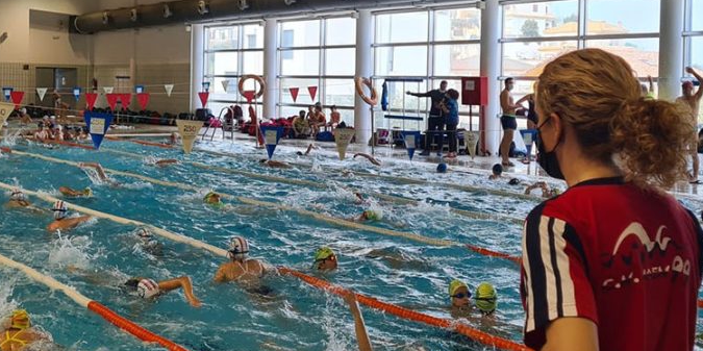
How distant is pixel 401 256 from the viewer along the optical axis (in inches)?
347

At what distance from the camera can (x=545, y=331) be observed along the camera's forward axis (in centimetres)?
151

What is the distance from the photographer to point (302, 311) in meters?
6.91

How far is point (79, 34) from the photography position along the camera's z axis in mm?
32585

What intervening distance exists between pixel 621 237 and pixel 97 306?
5713 millimetres

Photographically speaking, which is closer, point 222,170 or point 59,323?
point 59,323

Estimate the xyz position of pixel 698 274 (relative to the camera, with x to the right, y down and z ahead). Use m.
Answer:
(0.61, 0.17, 1.69)

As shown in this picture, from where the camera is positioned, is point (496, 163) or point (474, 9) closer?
point (496, 163)

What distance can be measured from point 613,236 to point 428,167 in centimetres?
1530

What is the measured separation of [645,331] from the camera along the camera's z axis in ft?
5.09

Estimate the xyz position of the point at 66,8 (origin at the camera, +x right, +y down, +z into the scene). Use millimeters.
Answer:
(-9584, -5588, 31918)

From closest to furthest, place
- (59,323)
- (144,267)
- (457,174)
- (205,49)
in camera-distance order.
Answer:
(59,323)
(144,267)
(457,174)
(205,49)

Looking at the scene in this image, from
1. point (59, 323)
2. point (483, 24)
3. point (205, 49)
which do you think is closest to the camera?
point (59, 323)

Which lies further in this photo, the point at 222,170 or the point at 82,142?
the point at 82,142

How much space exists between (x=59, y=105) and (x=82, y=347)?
87.4ft

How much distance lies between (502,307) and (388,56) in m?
16.3

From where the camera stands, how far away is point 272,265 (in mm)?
8367

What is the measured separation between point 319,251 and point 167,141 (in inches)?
590

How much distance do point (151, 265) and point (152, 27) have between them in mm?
20898

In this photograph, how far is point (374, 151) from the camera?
20.1 meters

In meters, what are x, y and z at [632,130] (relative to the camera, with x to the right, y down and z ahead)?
(0.45, -0.07, 1.55)

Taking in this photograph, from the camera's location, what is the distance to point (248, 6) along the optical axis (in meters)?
22.9

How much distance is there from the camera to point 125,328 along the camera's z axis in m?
6.26
